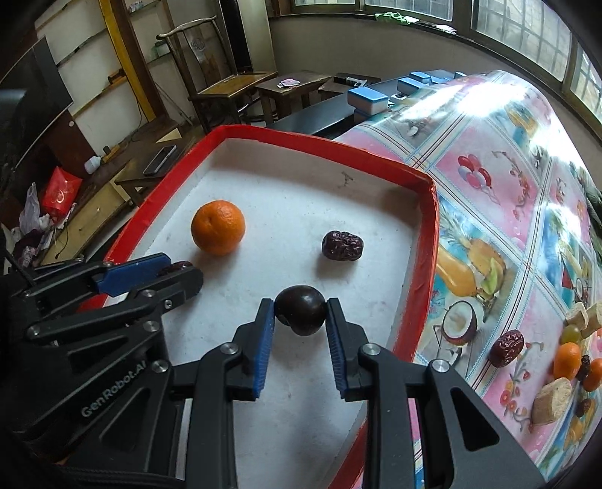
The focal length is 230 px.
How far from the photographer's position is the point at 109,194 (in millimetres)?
1103

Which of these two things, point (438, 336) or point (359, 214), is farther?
point (359, 214)

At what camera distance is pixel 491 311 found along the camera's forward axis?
0.402 ft

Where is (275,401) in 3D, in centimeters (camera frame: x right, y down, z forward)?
(-1.3, 8.5, 10.8)

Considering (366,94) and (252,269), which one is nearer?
(252,269)

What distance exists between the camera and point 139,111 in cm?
121.0

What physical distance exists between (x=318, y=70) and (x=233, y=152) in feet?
5.082

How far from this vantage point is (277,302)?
4.64 inches

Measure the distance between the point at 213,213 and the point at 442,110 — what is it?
26.4 centimetres

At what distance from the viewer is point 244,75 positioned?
1.162 m

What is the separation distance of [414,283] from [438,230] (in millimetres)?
37

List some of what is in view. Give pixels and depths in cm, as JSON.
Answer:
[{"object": "floral tablecloth", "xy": [489, 169], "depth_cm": 17.3}, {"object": "loose date", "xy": [342, 245], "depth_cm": 13.7}, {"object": "smooth dark plum", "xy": [301, 314], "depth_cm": 11.0}]

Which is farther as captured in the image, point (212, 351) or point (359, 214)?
point (359, 214)

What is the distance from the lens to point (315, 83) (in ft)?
3.172

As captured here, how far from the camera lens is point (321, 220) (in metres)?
0.166

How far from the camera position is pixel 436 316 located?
12.9 centimetres

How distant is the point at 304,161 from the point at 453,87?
0.258m

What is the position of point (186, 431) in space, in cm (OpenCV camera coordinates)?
(-6.8, 11.2, 9.6)
